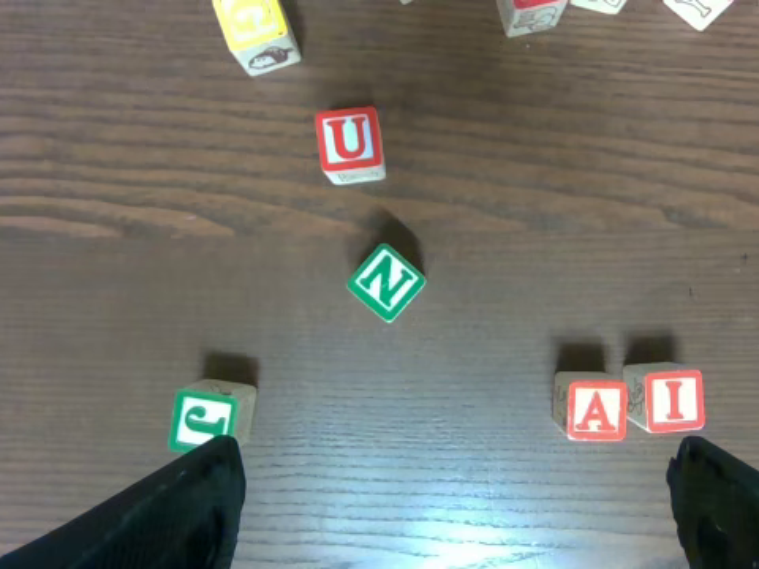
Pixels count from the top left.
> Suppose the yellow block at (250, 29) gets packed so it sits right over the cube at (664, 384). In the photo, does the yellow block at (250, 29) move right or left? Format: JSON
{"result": "right"}
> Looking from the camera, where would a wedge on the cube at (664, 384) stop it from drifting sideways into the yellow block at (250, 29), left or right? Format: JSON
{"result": "left"}
